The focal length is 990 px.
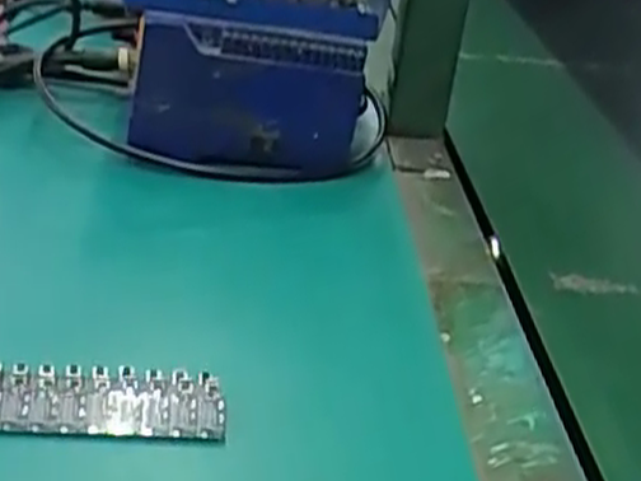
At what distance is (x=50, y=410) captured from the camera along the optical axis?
384 mm

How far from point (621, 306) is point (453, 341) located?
4.76 inches

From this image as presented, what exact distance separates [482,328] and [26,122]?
32.4 cm

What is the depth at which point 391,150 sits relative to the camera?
677mm

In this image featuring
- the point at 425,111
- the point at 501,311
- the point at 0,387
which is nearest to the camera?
the point at 0,387

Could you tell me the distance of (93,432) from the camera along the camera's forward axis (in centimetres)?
38.6

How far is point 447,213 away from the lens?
618 mm

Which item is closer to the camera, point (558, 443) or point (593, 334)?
point (558, 443)

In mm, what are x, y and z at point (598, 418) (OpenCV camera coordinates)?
(125, 80, 457)

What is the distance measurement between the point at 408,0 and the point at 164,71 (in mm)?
167

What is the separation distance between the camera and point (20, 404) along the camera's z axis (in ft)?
1.253

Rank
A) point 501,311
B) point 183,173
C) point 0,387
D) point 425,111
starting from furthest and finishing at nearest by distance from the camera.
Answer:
point 425,111 > point 183,173 > point 501,311 > point 0,387

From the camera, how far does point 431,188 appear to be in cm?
65.5

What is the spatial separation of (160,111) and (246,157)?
0.203 ft

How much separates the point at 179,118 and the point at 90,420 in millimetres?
290

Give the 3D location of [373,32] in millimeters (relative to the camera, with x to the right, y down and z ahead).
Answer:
(34, -134, 638)

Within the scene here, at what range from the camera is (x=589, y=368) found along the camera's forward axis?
1.624 feet

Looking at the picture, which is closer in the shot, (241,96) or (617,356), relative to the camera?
(617,356)

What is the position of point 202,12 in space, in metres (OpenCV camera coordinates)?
(-0.073, -0.142, 0.608)

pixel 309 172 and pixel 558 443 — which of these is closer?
pixel 558 443

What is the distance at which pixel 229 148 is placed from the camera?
63.0 centimetres

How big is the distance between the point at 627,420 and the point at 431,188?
23.1 centimetres

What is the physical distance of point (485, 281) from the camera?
53.7cm
